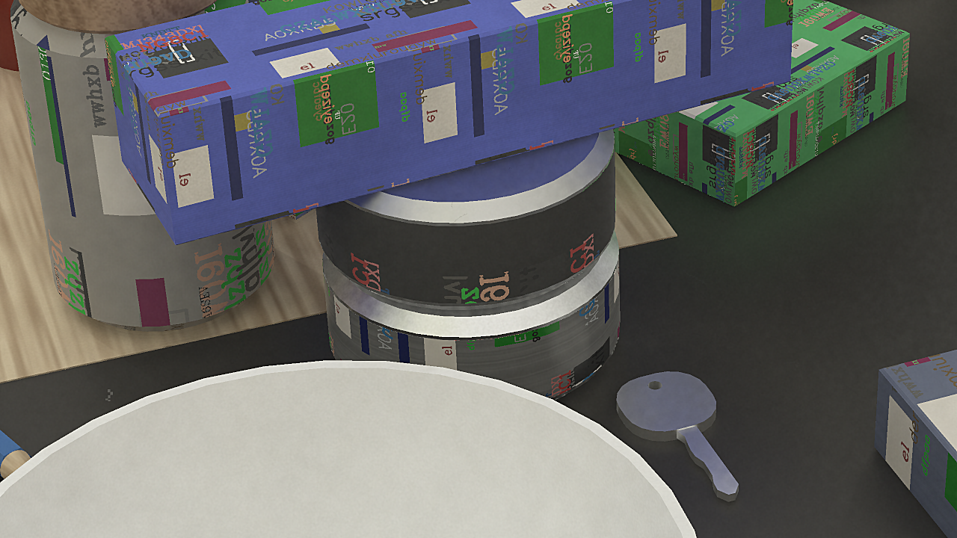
In the actual world, the key at (676, 418) is how far from the box at (407, 91)? Measure in cm.
=> 12.0 cm
Which lies at a shorter distance from the camera: pixel (13, 86) or the key at (676, 418)?
=> The key at (676, 418)
Please tell me the depth of the box at (407, 91) as seen from the camera. Measure in cm.
=> 65.1 cm
Depth estimate for pixel (182, 305), please. Measure in cm.
=> 72.5 cm
